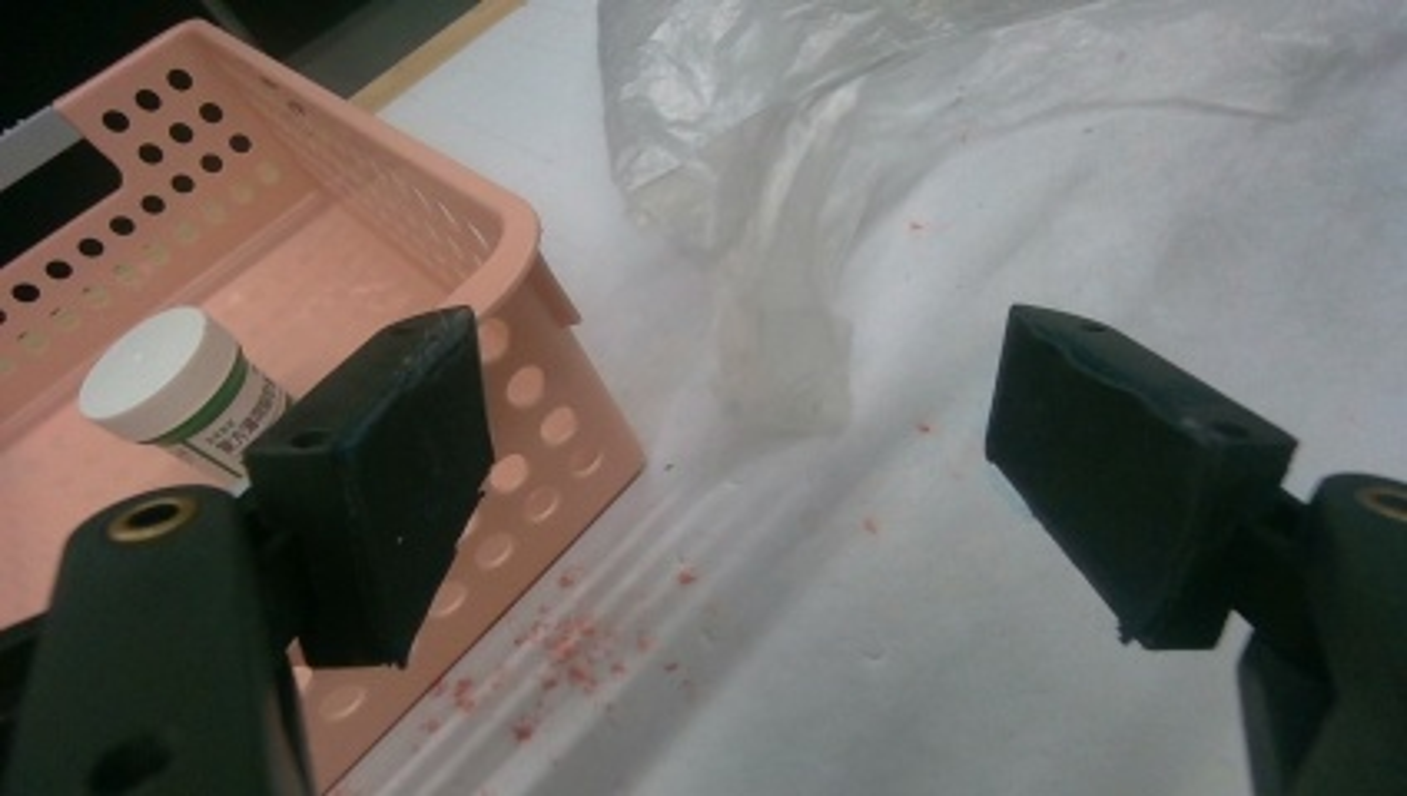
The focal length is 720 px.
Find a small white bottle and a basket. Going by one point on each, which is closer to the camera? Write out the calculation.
Small white bottle: at (174, 393), depth ≈ 19.2 cm
Basket: at (287, 220), depth ≈ 33.8 cm
Compare the depths: 19.2 < 33.8
Closer to the camera: small white bottle
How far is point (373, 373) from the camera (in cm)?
8.6
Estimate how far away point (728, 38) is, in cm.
31.1
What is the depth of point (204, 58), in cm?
29.7
